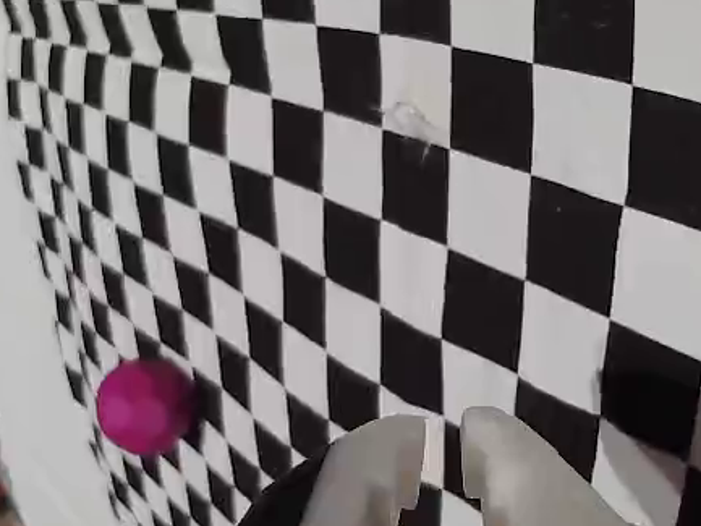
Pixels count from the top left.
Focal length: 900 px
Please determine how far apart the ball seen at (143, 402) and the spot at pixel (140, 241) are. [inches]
Just about 2.1 inches.

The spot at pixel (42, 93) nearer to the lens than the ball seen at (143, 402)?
Nope.

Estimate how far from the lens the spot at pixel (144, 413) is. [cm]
Maybe 28.0 centimetres.

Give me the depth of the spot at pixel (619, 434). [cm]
It's about 14.9 centimetres away.

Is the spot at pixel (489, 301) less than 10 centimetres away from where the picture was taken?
Nope.

